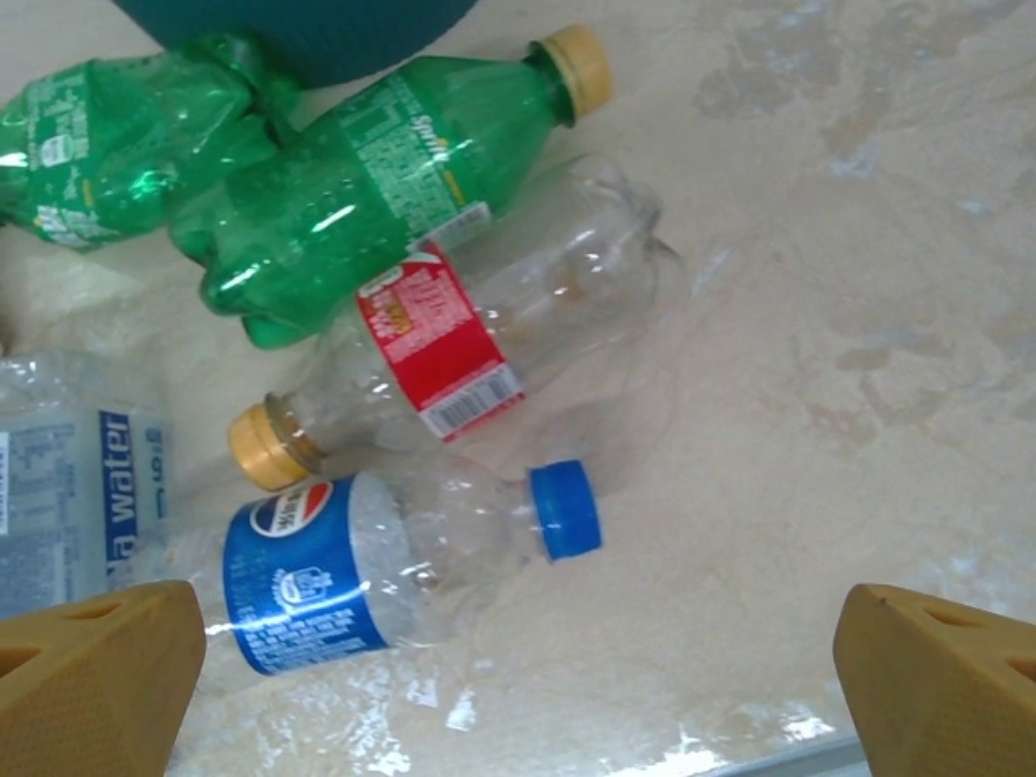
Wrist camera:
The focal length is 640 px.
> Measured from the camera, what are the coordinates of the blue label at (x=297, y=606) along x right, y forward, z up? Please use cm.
(-6.3, 18.5, -6.5)
